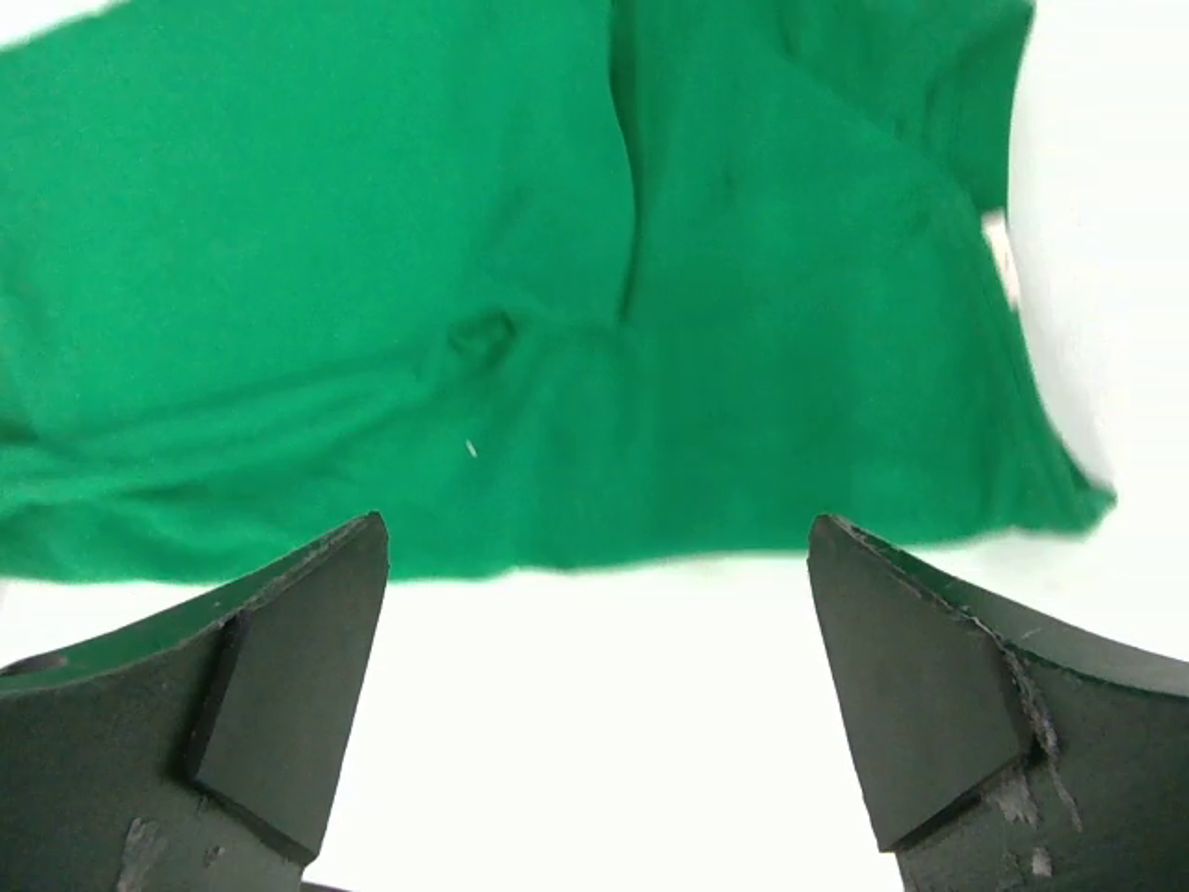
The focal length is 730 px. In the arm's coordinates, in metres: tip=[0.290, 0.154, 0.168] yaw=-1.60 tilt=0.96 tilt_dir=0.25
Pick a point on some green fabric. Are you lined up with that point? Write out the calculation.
Green fabric: pixel (560, 283)
Where the gripper would land if lowered vertically: (737, 495)
Offset right in the picture ≈ -0.078 m
Offset up in the picture ≈ 0.094 m
Picture right, in the arm's axes = (cos(yaw), sin(yaw)) = (cos(-1.60), sin(-1.60)) = (-0.029, -1.000)
Picture up, in the arm's axes = (-sin(yaw), cos(yaw)) = (1.000, -0.029)
Move = offset right × picture right + offset up × picture up = -0.078 × (-0.029, -1.000) + 0.094 × (1.000, -0.029) = (0.096, 0.075) m
Goal = tip + move = (0.290, 0.154) + (0.096, 0.075) = (0.386, 0.229) m
Length of the move = √(0.096² + 0.075²) = 0.122 m
Lined up (within 0.02 m)? 0.122 ≥ 0.02, so no
